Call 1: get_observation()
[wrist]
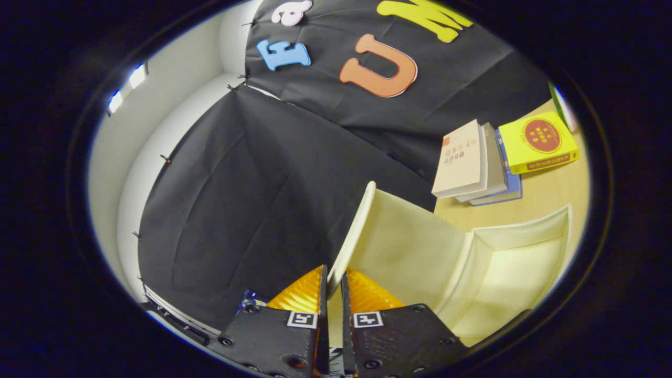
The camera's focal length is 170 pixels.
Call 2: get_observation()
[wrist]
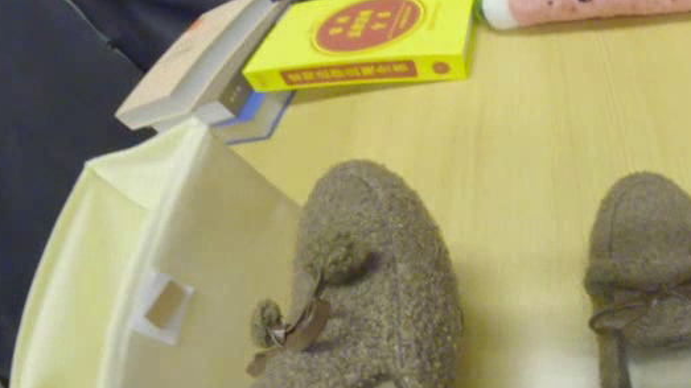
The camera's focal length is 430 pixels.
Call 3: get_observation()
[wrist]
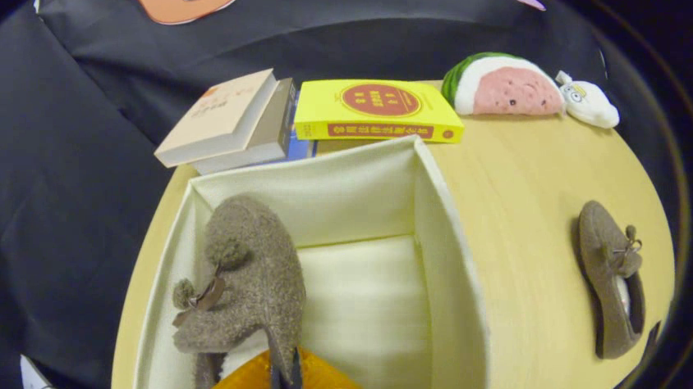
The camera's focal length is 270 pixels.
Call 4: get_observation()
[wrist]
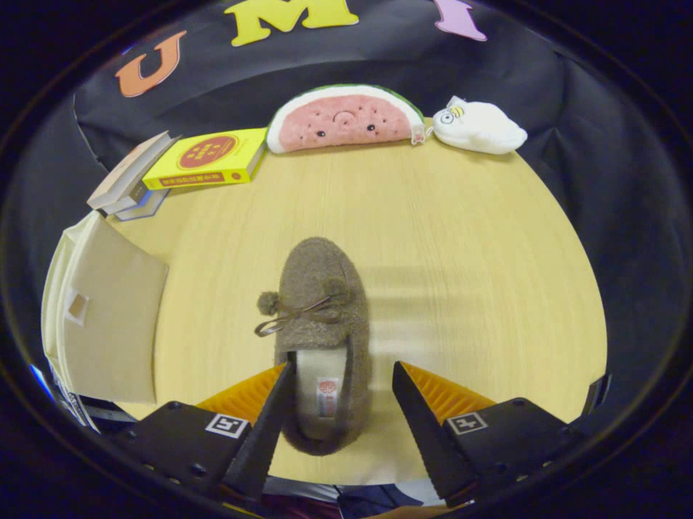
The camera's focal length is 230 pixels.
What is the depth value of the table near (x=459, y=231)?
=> 299 millimetres
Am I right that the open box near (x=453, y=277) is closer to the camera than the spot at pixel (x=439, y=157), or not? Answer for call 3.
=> Yes
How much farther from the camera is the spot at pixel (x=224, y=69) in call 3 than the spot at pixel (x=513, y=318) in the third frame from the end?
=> 360 millimetres
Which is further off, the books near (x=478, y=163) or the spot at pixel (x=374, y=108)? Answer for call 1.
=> The spot at pixel (x=374, y=108)
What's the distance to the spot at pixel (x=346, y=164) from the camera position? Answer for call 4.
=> 399 millimetres
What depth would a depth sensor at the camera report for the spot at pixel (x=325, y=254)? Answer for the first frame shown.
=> 808 millimetres
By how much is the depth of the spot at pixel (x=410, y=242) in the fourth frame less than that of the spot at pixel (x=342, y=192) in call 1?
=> 569 millimetres
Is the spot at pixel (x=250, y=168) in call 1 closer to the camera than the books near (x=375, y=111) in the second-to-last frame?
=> No
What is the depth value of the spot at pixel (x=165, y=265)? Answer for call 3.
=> 142 millimetres
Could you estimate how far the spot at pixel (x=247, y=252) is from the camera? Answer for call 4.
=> 296 millimetres
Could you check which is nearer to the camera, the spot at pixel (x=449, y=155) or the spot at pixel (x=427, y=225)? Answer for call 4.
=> The spot at pixel (x=427, y=225)
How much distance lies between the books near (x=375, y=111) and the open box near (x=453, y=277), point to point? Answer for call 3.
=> 338 millimetres
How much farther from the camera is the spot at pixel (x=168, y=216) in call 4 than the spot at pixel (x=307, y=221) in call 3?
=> 115 millimetres
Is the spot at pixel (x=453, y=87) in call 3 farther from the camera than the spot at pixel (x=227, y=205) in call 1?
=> No
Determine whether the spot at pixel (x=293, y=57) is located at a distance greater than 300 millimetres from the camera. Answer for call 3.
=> Yes
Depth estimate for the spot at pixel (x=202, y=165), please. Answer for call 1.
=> 798 millimetres
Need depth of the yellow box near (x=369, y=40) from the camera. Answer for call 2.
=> 455 millimetres
